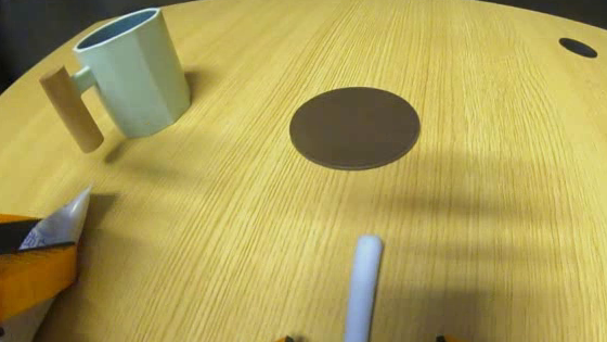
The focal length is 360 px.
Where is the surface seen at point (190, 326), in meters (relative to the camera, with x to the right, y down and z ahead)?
(-0.061, 0.086, 0.154)

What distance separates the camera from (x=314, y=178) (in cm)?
21.0

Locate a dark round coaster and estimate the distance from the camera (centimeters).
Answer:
(354,128), 23.6 centimeters

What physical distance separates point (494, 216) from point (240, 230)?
144 millimetres

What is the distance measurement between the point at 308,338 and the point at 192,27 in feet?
1.561

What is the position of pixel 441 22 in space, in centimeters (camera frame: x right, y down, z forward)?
(15.6, -20.7, 35.8)

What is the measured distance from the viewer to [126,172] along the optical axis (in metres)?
0.244

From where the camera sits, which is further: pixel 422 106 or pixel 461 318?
pixel 422 106

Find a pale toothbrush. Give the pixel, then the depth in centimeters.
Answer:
(354,326), 14.0 centimeters

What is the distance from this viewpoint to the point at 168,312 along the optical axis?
16.1 centimetres

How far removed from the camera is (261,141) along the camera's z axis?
9.47 inches

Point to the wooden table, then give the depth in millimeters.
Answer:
(531, 228), 160 millimeters

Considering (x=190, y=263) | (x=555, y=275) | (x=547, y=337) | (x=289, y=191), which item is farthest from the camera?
(x=289, y=191)

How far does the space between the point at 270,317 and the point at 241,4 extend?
0.515 metres

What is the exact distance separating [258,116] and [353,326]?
18.4 centimetres

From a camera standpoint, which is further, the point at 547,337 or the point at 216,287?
the point at 216,287

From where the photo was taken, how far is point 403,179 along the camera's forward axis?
0.653ft

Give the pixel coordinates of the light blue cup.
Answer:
[140, 76]

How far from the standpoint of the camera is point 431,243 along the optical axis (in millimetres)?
166

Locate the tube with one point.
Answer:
(34, 317)

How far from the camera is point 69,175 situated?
258 mm

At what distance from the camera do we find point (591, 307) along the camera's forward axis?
0.389 ft
